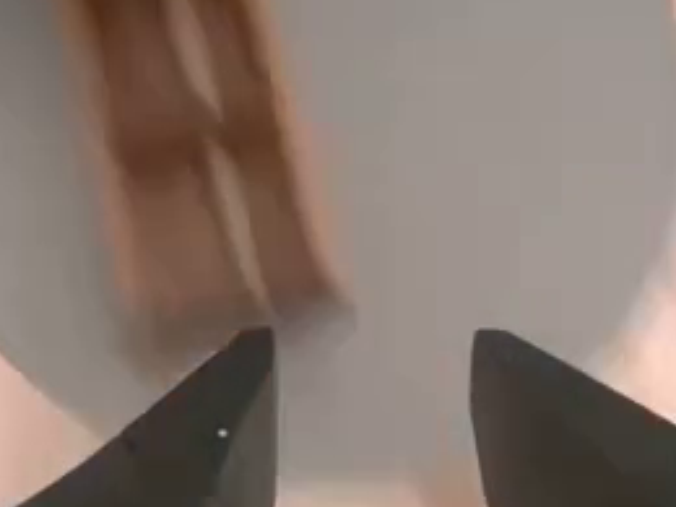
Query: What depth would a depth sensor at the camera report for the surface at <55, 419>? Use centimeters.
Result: 31.8
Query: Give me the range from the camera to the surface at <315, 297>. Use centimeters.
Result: 30.7
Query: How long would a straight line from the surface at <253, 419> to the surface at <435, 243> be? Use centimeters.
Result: 30.0
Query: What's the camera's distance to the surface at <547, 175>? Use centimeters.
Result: 39.4
